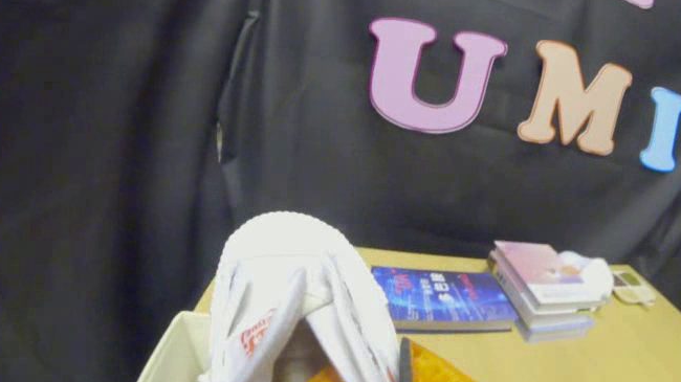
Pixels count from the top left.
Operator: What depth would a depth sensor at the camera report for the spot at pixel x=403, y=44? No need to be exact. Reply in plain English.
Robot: 730 millimeters, roughly.
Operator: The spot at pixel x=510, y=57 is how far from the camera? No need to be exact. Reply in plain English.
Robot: About 711 millimeters.
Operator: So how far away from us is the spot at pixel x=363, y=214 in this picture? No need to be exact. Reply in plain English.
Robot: Estimated at 872 millimeters.
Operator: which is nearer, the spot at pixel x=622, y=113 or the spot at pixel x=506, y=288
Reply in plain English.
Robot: Closer: the spot at pixel x=506, y=288
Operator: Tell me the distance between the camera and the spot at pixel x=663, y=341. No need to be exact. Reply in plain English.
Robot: Close to 430 millimeters.
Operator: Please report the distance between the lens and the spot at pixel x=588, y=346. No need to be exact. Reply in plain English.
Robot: Looks like 460 millimeters.
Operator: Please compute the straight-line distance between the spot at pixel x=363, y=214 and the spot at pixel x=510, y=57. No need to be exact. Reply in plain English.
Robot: It comes to 593 millimeters.
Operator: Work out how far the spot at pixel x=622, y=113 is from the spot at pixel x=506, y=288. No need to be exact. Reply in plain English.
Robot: Close to 691 millimeters.
